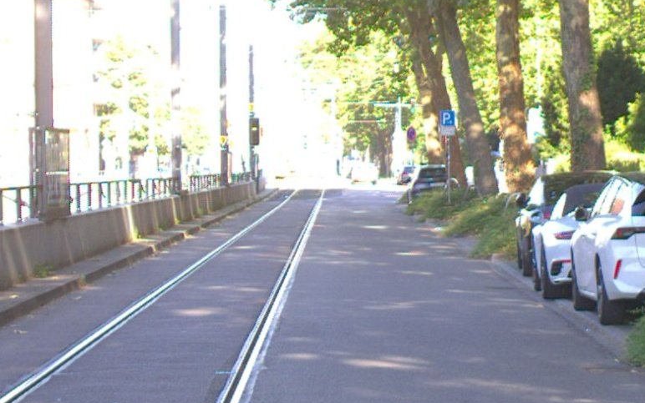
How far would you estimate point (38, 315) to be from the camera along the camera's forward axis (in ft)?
90.7

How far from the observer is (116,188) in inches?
1771

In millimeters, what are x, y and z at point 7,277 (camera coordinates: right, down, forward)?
(-3279, 788, 29843)

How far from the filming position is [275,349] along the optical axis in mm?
22978

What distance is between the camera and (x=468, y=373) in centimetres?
2035

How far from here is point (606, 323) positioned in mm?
26561

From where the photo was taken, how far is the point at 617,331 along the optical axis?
84.1 ft

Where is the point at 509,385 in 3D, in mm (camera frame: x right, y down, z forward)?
(1250, 1230, 19166)

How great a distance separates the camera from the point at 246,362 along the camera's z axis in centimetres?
2115

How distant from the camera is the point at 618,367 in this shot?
69.2 ft

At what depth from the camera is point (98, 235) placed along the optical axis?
39987 mm
